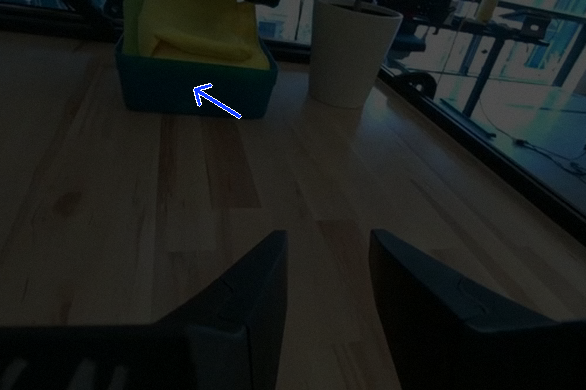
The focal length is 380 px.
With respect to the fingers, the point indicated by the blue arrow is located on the left.
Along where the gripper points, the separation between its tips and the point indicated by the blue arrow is 34.7 cm.
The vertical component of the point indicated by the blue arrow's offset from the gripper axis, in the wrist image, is 0.1 cm up.
